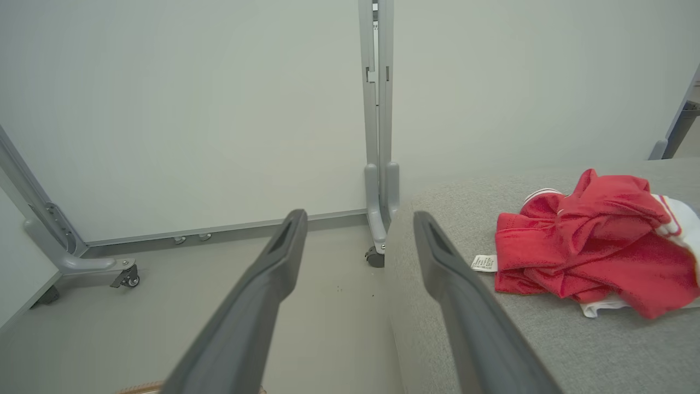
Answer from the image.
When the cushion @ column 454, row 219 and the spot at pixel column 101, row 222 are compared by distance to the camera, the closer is the cushion @ column 454, row 219.
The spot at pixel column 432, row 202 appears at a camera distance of 423 millimeters.
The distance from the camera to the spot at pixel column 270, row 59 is 644 millimeters.
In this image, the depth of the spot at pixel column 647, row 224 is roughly 201 millimeters.
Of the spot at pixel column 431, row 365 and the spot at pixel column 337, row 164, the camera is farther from the spot at pixel column 337, row 164.
